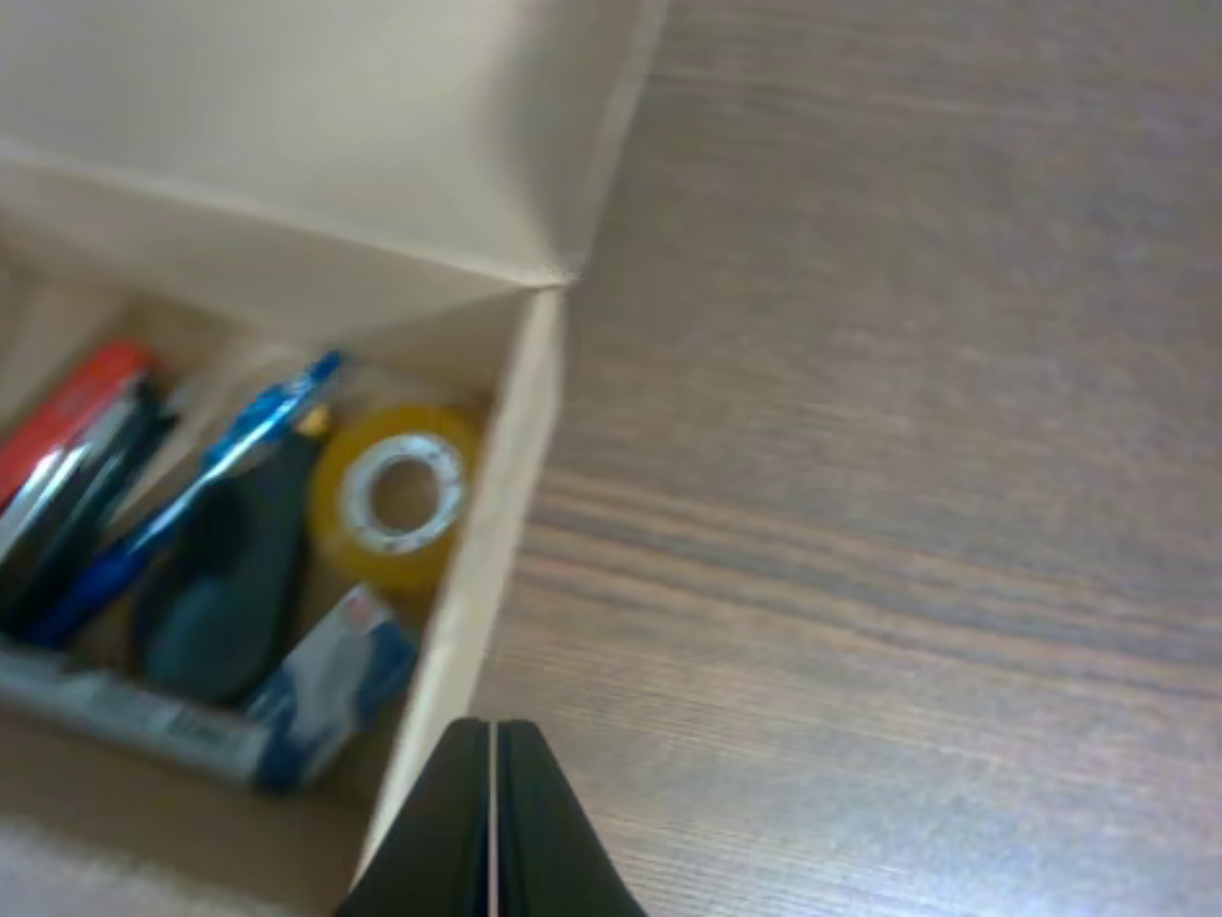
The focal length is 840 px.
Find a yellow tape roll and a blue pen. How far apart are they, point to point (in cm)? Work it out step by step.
Yellow tape roll: at (391, 484), depth: about 25.6 cm
Blue pen: at (283, 404), depth: about 26.3 cm
Difference across the image: about 4.3 cm
Depth difference = 26.3 - 25.6 = 0.7 cm
Straight-line distance = sqrt(difference across the image^2 + depth difference^2) = sqrt(4.3^2 + 0.7^2) = 4.4 cm
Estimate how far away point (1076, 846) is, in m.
0.23
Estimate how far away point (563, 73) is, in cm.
18.8
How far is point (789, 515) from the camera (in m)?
0.26
